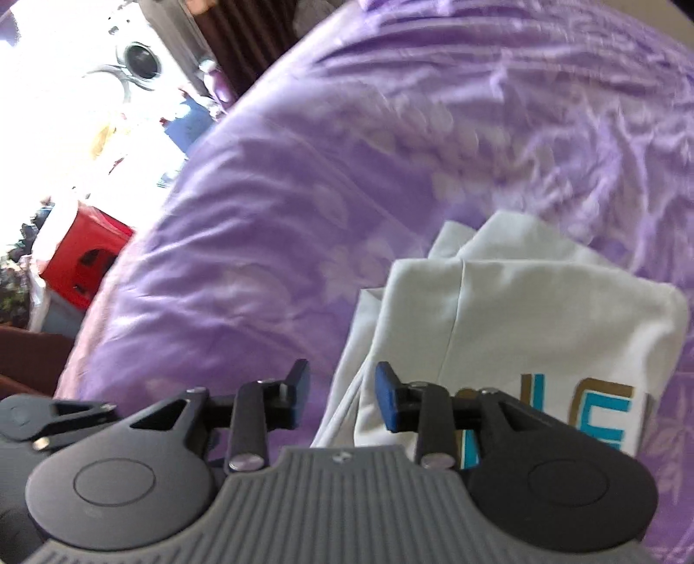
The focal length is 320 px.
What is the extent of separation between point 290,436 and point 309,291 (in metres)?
0.113

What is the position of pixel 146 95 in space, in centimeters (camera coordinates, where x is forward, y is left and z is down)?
(151.8, 125.6, -127.2)

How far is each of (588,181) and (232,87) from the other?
1.458 metres

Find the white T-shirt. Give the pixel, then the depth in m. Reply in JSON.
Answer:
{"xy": [520, 312], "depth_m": 0.197}

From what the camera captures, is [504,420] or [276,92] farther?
[276,92]

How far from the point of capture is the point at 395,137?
0.261 meters

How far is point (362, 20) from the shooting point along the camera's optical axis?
1.347 feet

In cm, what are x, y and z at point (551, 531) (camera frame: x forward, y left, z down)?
(3.3, -3.5, 3.9)

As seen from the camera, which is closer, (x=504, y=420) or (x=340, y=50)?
(x=504, y=420)

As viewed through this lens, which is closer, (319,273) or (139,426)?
(139,426)

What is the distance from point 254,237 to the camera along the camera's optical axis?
0.263m

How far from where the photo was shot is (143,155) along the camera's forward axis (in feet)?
5.396

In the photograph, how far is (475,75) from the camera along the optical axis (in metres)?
0.280

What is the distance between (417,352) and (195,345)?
175 mm

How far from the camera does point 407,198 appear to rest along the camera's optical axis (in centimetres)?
25.8

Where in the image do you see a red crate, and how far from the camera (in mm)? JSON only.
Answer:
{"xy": [82, 264], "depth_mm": 821}

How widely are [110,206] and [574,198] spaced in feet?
6.977

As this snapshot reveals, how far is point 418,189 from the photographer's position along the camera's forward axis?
0.257m

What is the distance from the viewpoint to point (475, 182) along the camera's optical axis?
0.247 metres
